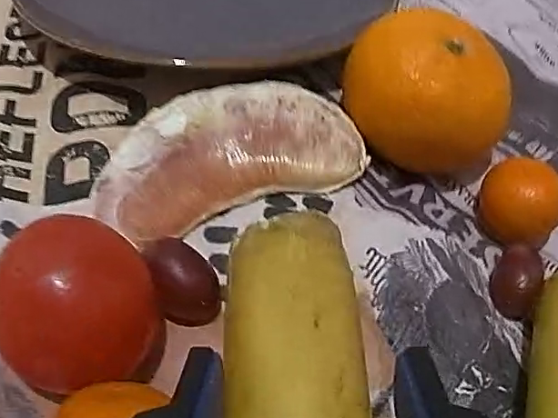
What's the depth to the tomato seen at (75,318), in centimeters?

12.8 centimeters

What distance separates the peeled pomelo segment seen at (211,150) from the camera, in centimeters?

18.9 centimeters

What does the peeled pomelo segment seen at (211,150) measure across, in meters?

0.043 meters

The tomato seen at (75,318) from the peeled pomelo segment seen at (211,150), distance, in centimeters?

8.1 centimeters

